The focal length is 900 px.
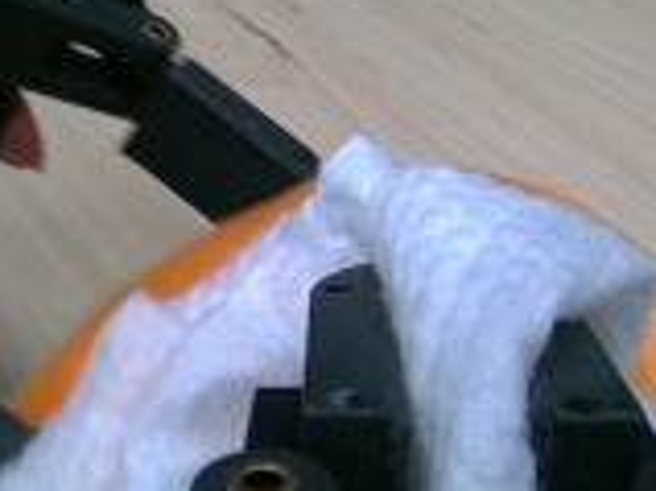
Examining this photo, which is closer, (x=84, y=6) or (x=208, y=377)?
(x=208, y=377)

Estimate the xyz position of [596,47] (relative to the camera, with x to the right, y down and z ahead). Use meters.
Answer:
(0.113, -0.083, 0.379)

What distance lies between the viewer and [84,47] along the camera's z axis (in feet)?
0.538

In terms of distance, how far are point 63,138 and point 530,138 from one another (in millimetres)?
171

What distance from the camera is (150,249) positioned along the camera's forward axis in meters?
0.287

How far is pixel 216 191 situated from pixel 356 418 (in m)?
0.110

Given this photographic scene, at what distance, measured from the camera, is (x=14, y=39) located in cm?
15.8

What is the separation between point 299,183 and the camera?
0.168m

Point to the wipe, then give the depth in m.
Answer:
(460, 274), 0.088 m

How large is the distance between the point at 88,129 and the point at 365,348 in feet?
0.892

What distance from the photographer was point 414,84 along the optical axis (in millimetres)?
356

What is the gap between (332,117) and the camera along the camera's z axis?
34.0cm

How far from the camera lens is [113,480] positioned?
0.096 metres

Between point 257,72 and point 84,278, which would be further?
point 257,72

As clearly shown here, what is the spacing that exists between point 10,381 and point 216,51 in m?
0.177

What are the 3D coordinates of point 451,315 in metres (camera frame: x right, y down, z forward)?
(0.012, 0.007, 0.086)

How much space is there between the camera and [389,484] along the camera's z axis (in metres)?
0.073
